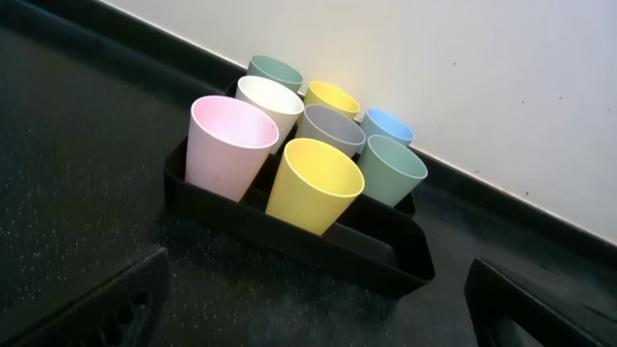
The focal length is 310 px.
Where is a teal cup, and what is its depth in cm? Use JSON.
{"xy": [392, 169], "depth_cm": 35.7}
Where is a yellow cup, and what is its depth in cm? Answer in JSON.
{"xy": [307, 189], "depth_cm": 26.3}
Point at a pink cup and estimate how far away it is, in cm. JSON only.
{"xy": [232, 129], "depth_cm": 32.9}
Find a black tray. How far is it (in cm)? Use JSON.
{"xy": [373, 264], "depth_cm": 28.5}
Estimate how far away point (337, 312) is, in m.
0.27
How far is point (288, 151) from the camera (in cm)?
29.7
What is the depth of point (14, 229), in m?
0.21
